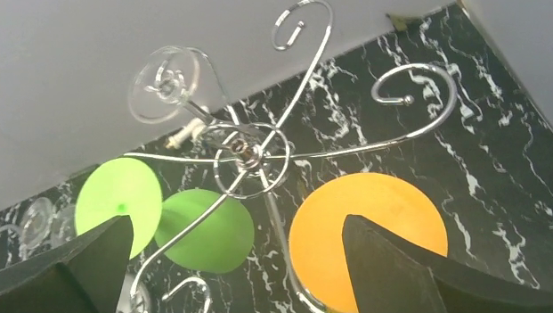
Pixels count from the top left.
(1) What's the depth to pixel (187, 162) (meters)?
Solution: 0.708 meters
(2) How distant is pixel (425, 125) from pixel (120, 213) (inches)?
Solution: 18.1 inches
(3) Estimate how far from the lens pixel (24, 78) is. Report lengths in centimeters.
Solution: 58.7 centimeters
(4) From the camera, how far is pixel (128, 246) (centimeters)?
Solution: 13.6 centimeters
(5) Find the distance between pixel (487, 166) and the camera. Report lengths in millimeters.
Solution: 525 millimeters
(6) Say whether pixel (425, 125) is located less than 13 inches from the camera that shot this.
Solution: no
